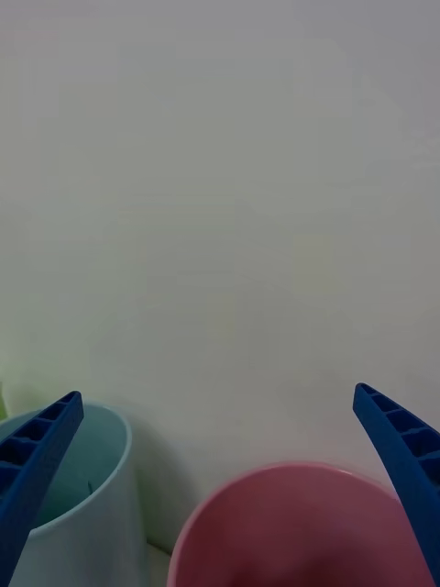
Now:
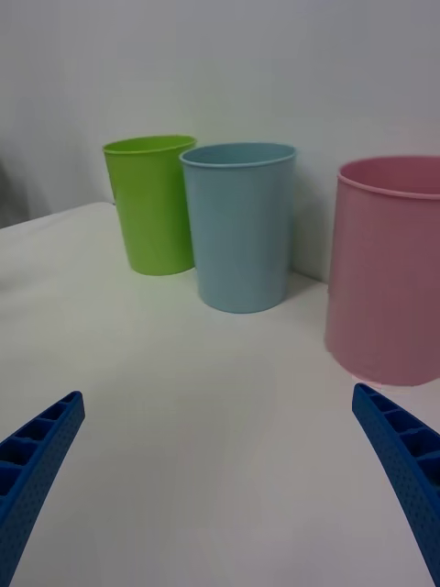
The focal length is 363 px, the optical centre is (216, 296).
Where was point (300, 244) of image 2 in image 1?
[167, 521]
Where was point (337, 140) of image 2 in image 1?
[187, 410]
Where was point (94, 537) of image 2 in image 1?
out of view
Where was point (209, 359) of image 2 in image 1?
out of view
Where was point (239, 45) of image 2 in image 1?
[43, 276]
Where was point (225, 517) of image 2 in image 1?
out of view
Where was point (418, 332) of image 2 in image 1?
out of view
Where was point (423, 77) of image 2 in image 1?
[279, 359]
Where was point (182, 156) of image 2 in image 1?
out of view
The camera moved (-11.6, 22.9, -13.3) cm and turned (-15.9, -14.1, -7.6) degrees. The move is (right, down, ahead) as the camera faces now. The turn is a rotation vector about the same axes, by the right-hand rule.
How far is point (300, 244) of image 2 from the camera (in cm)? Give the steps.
Match in image 1: (167, 521)
Lens distortion: small
Corrected for the turn = (167, 521) rotated by (15.9, 14.1, 7.6) degrees = (238, 396)
Disparity in y = 396 − 244 = 152 px
Pixels from centre = 396 − 296 = 100 px
Depth = (focal length × move down − pixels from centre × move ahead) / disparity = (363 × 22.9 − 100 × (-13.3)) / 152 = (8312.7 − (-1330)) / 152 = 9642.7 / 152 = 63.4 cm
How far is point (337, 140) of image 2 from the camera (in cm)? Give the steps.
Match in image 1: (187, 410)
Lens distortion: small
Corrected for the turn = (187, 410) rotated by (15.9, 14.1, 7.6) degrees = (269, 307)
Disparity in y = 307 − 140 = 167 px
Pixels from centre = 307 − 296 = 11 px
Depth = (focal length × move down − pixels from centre × move ahead) / disparity = (363 × 22.9 − 11 × (-13.3)) / 167 = (8312.7 − (-146.3)) / 167 = 8459 / 167 = 50.7 cm
